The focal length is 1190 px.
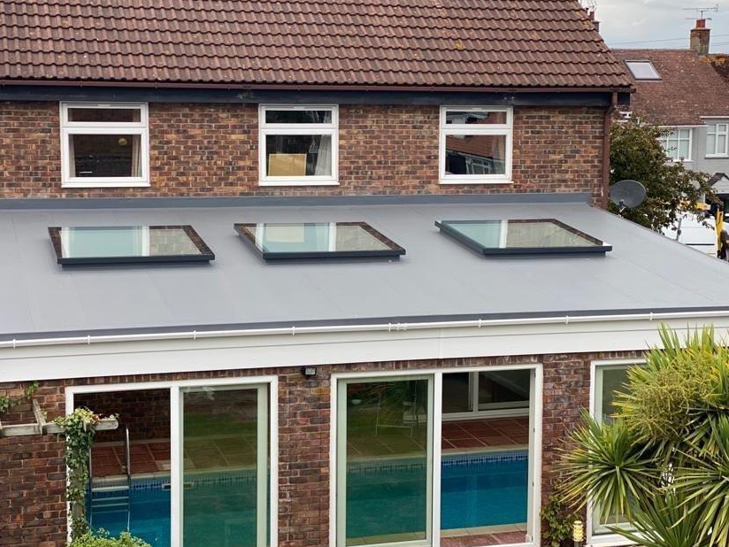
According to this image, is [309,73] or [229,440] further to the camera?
[309,73]

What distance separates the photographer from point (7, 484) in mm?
11417

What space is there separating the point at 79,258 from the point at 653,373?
21.0ft

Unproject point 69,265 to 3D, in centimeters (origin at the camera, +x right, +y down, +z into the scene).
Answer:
(-327, -8, 1320)

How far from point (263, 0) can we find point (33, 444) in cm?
944

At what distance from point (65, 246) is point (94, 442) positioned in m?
2.52

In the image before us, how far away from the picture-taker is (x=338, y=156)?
17864 mm

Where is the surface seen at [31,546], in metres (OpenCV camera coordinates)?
(-3.23, 2.65, 11.56)

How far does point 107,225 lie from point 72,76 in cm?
225

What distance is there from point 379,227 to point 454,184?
258cm

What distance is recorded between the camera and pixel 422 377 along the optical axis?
12.7 m

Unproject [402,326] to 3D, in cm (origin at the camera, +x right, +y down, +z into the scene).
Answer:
(40, 55, 1232)

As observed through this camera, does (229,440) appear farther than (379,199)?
No

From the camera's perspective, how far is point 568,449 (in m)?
13.1

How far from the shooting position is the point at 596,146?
19.0 m

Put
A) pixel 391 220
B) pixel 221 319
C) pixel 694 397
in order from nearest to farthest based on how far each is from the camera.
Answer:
pixel 694 397, pixel 221 319, pixel 391 220

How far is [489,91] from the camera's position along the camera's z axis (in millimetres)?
18081

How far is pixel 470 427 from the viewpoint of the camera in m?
13.4

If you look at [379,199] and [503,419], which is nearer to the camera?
[503,419]

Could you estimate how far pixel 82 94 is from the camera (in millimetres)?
16613

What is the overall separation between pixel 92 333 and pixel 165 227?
406 centimetres

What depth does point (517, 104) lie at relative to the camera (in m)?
18.5

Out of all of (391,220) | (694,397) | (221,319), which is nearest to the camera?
(694,397)
